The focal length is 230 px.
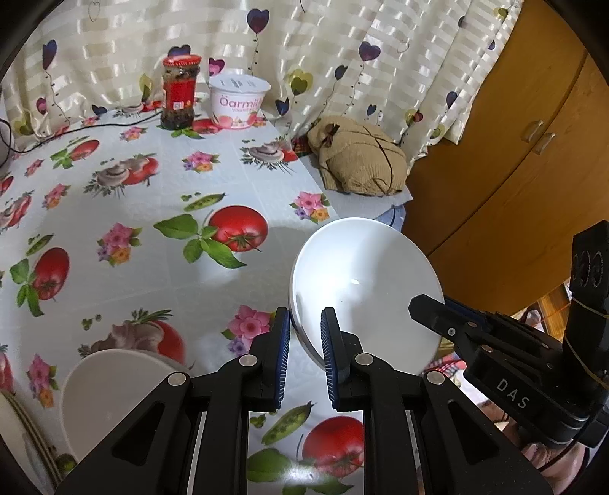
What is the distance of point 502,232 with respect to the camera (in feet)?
1.902

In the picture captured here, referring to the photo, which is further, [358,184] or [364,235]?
[358,184]

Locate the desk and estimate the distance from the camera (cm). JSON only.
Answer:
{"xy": [126, 213], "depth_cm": 21.7}

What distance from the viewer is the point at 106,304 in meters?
0.161

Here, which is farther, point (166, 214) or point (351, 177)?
point (351, 177)

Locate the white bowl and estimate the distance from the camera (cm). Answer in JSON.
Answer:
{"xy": [365, 293], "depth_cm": 17.7}

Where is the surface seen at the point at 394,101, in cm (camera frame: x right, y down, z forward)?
(30.9, -51.8, 62.2)

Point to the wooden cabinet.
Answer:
(527, 163)

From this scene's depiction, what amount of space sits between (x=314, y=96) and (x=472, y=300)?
0.900 metres

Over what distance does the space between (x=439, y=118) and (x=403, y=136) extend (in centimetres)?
16.5

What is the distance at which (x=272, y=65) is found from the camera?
0.357 meters

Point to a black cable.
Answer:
(95, 126)

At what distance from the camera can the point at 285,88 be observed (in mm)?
411

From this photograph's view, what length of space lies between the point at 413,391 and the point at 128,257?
0.843ft

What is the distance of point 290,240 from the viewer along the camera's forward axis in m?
0.268

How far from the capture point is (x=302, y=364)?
0.197m

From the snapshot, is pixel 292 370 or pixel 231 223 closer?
pixel 292 370

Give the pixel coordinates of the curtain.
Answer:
(342, 45)

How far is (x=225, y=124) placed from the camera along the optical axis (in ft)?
1.173

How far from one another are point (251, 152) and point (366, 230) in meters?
0.265

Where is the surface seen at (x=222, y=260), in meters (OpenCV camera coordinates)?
(-0.082, 0.005, 0.228)

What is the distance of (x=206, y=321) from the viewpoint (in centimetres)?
19.1
